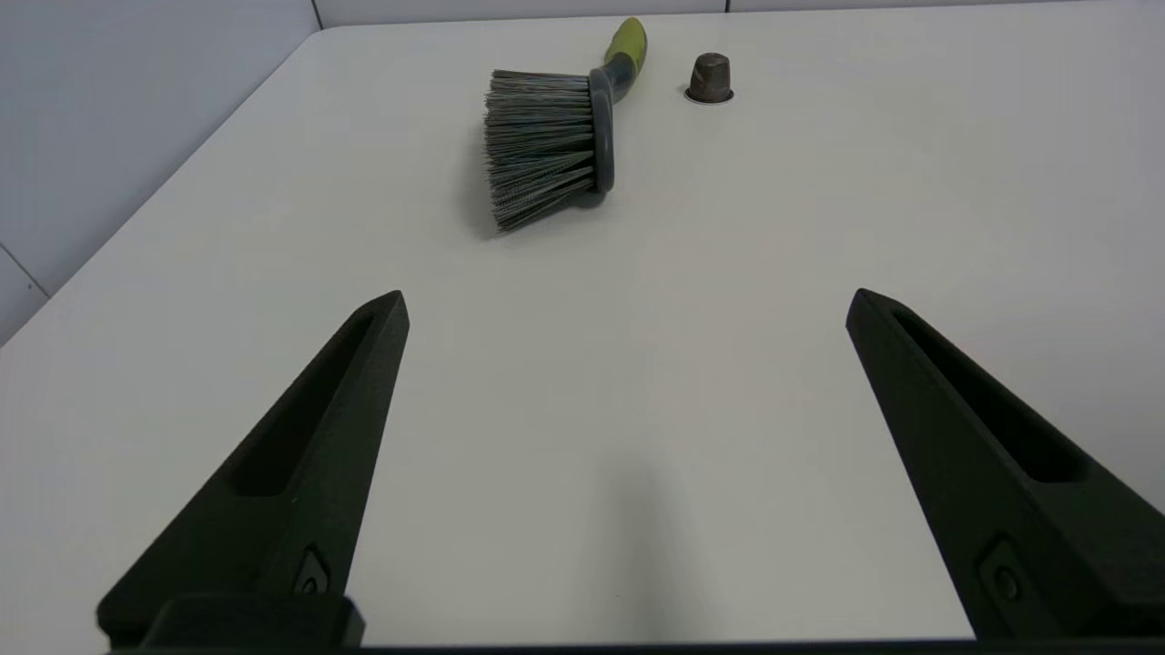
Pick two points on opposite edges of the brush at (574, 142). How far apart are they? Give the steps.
True span ~ 8.3 cm
Edge pixels: (554, 73), (593, 206)
Span in the image = sqrt((593 - 554)**2 + (206 - 73)**2) = 139 px
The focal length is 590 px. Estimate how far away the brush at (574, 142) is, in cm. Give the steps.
Depth = focal length * true span / span in the image = 590 * 8.3 / 139 = 35.2 cm
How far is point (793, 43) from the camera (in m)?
0.520
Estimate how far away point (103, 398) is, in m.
0.241
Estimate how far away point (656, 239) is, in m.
0.311
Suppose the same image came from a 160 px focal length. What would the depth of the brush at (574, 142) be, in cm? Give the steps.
Depth = focal length * true span / span in the image = 160 * 8.3 / 139 = 9.6 cm
